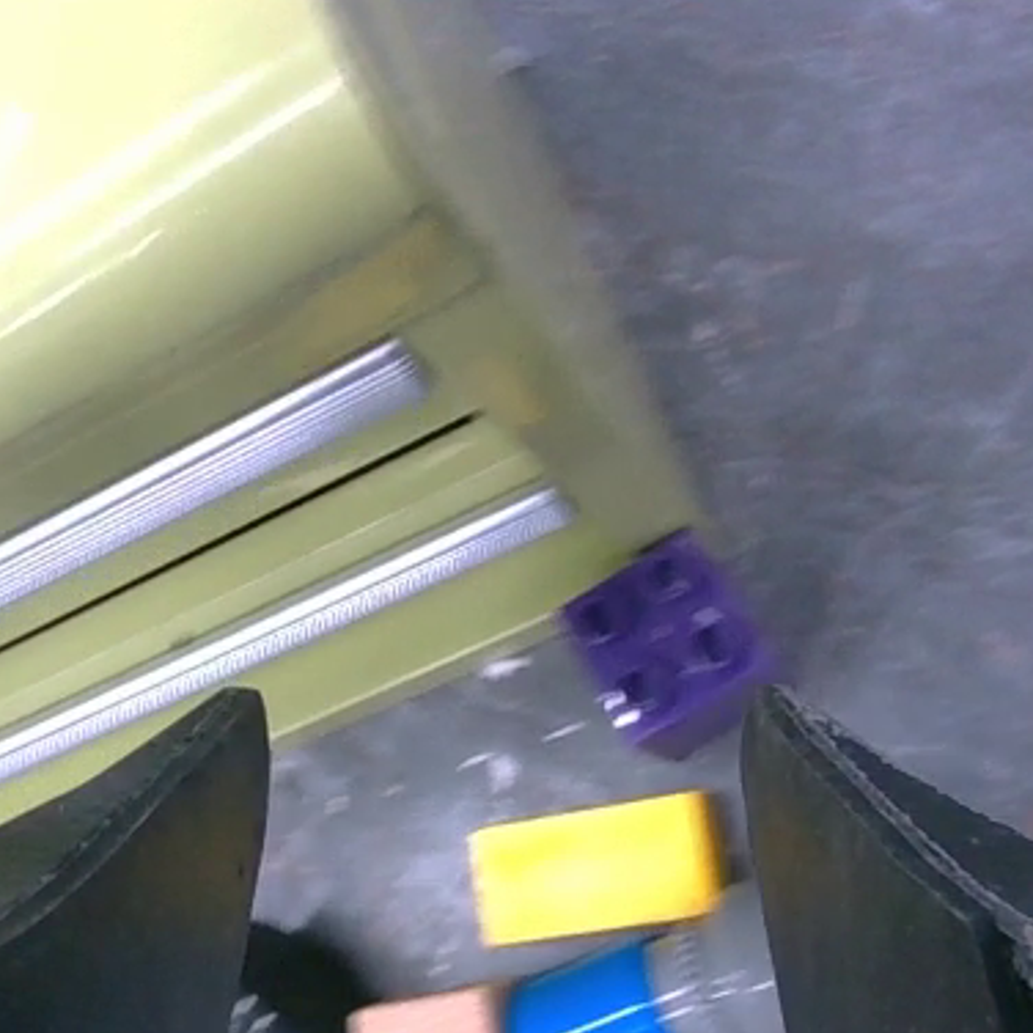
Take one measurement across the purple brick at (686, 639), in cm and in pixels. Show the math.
True size: about 3.1 cm
Opposite edges: (600, 693), (740, 607)
Size in the image = sqrt((740 - 600)^2 + (693 - 607)^2) = 164 px
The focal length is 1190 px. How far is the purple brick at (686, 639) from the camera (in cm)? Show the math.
Distance from the camera = focal length * true size / size in the image = 1190 * 3.1 / 164 = 22.5 cm
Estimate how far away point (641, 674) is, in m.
0.226
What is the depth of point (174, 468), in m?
0.151
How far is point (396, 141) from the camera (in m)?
0.108
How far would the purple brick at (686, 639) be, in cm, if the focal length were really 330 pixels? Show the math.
Distance from the camera = focal length * true size / size in the image = 330 * 3.1 / 164 = 6.2 cm
